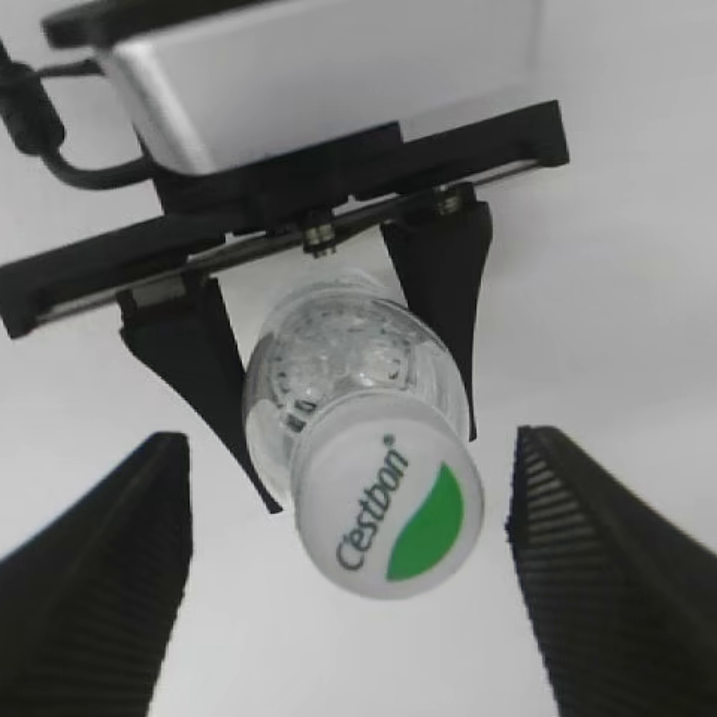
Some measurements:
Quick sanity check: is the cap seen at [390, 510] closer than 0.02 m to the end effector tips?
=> Yep.
